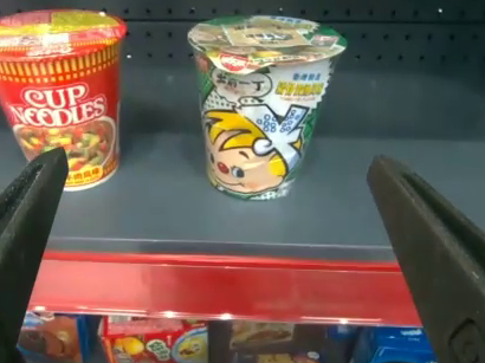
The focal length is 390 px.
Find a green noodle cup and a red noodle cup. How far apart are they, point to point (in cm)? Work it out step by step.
Green noodle cup: at (264, 104), depth ≈ 21.5 cm
Red noodle cup: at (49, 94), depth ≈ 22.1 cm
Difference in the image plane ≈ 12.2 cm
Depth difference = 22.1 − 21.5 = 0.6 cm
Straight-line distance = √(difference in the image plane² + depth difference²) = √(12.2² + 0.6²) = 12.2 cm
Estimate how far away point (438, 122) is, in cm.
35.9
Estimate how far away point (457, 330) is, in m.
0.081
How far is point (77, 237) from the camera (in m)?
0.241
